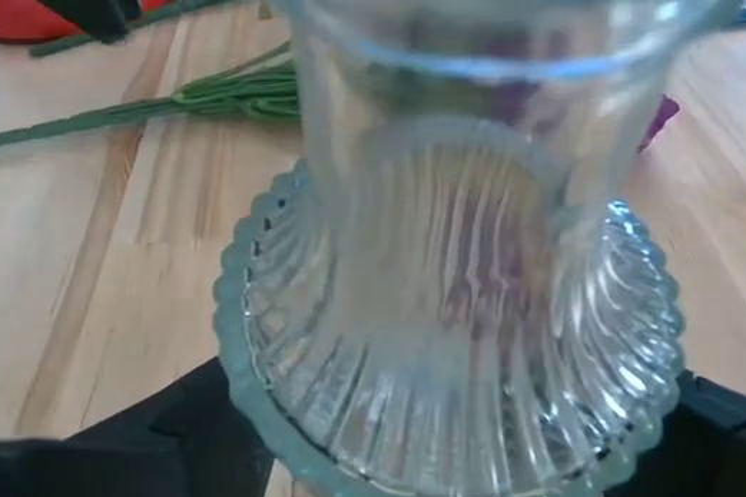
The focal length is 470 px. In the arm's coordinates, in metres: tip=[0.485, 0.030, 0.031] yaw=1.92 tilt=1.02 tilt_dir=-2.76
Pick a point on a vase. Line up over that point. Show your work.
Vase: pixel (448, 317)
Spot straight below the gripper: (429, 337)
Gap right in the picture ≈ 0.000 m
Gap up in the picture ≈ -0.020 m, ignoring height (the point only appears above the landing spot because of the viewpoint)
Picture right, in the arm's axes = (cos(yaw), sin(yaw)) = (cos(1.92), sin(1.92)) = (-0.342, 0.940)
Picture up, in the arm's axes = (-sin(yaw), cos(yaw)) = (-0.940, -0.342)
Move = gap right · picture right + gap up · picture up = 0.000 · (-0.342, 0.940) + (-0.020) · (-0.940, -0.342) = (0.019, 0.007) m
Target = tip + move = (0.485, 0.030) + (0.019, 0.007) = (0.504, 0.037) m
Distance to move = √(0.019² + 0.007²) = 0.02025 m
Already lined up (within 0.02 m)? 0.02025 ≥ 0.02, so no
